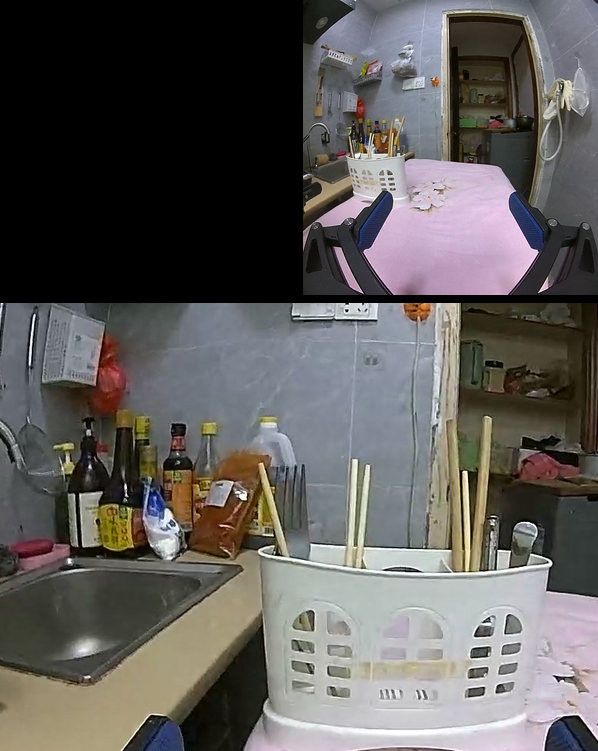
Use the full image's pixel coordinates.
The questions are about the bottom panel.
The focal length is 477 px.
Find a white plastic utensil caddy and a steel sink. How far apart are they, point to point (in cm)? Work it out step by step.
White plastic utensil caddy: pixel (404, 653), depth ~ 27.8 cm
Steel sink: pixel (86, 610), depth ~ 72.0 cm
Offset in the image plane ~ 49.3 cm
Depth offset = 72.0 - 27.8 = 44.2 cm
Straight-line distance = sqrt(offset in the image plane**2 + depth offset**2) = sqrt(49.3**2 + 44.2**2) = 66.2 cm
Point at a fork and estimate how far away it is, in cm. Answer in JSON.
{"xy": [297, 509], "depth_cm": 89.8}
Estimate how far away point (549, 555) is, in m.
1.292
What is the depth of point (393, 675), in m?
0.282
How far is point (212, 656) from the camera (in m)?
0.431
